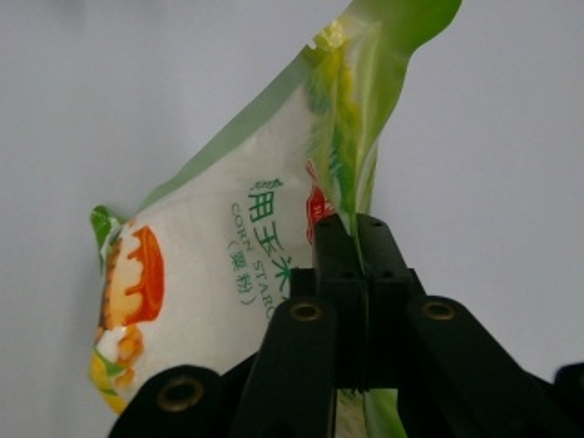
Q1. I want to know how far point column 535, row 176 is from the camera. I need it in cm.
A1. 31.4 cm

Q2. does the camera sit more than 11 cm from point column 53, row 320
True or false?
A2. true

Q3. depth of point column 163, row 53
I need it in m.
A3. 0.253 m

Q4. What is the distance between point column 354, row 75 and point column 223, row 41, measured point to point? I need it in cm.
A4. 19.3 cm

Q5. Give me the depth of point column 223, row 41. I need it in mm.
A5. 265 mm

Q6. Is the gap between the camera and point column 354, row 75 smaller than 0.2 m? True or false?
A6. true

